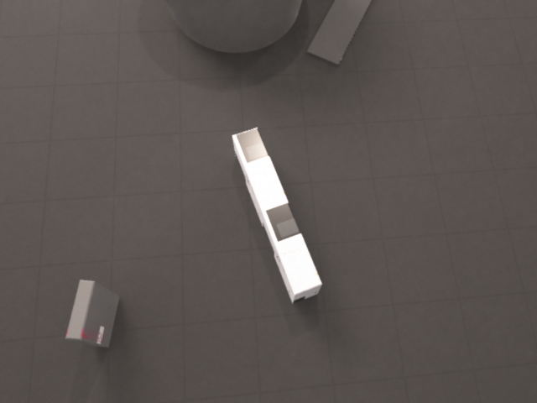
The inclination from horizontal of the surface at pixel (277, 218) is 0°.
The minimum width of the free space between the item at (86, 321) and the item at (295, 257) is 4.5 in.
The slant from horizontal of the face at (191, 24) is 84°.
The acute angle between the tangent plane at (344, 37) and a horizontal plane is 0°.
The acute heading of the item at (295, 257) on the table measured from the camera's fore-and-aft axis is 19°.
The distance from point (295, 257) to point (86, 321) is 5.4 in.
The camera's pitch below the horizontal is 70°.
